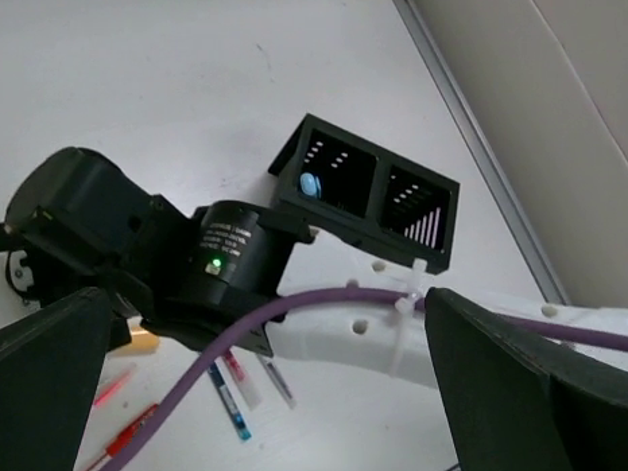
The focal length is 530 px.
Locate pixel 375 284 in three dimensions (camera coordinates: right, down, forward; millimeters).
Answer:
(31, 25, 267)

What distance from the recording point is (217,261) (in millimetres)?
265

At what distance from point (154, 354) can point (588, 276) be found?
0.614 meters

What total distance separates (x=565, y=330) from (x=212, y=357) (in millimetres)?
170

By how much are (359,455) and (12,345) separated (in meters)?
0.535

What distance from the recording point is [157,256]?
0.294 meters

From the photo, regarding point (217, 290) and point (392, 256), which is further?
point (392, 256)

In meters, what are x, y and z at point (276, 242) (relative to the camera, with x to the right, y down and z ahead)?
(-0.020, 0.004, 0.281)

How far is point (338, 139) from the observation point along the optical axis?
543mm

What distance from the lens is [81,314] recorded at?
0.127 metres

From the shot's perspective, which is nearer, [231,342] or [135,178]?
[231,342]

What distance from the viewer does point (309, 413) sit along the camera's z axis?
0.566 metres

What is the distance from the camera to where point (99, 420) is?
48.5 centimetres

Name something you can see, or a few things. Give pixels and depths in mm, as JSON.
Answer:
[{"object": "black compartmented box", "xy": [371, 186], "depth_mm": 539}]

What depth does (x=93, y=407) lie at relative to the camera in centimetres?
48.6

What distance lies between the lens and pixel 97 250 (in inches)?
10.65

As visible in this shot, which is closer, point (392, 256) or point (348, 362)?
point (348, 362)

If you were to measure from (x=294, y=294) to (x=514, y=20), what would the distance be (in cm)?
66.5
